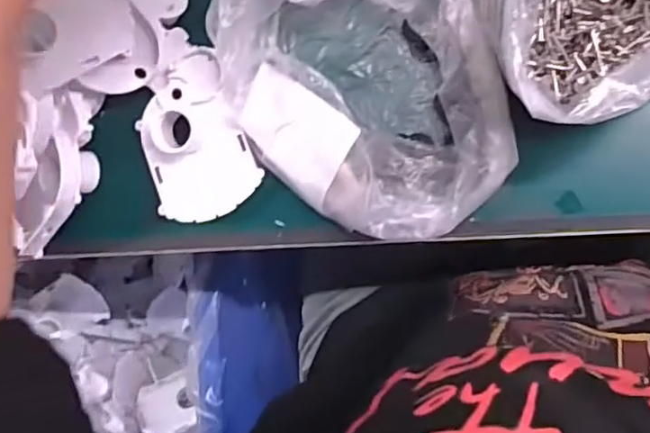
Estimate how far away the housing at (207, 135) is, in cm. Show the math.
Opposite edges: (166, 71), (227, 215)
Actual size ≈ 9.7 cm
Apparent size = √((227 - 166)² + (215 - 71)²) = 156 px
Focal length ≈ 610 px
Distance = focal length · actual size / apparent size = 610 · 9.7 / 156 = 37.9 cm
